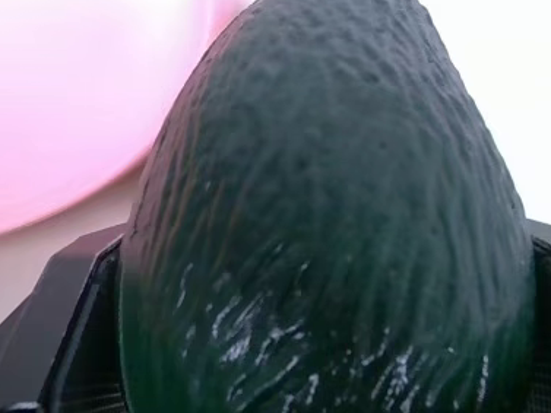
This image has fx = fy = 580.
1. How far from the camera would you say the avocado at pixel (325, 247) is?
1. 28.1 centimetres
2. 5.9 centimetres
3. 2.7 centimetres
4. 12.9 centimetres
2
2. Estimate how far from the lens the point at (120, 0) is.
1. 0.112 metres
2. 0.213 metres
2
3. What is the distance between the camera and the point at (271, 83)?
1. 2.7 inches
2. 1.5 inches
1
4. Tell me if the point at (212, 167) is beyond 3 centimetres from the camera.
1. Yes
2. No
1
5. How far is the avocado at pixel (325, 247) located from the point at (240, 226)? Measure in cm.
0.9 centimetres.
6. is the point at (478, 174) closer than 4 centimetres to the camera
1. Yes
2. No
2
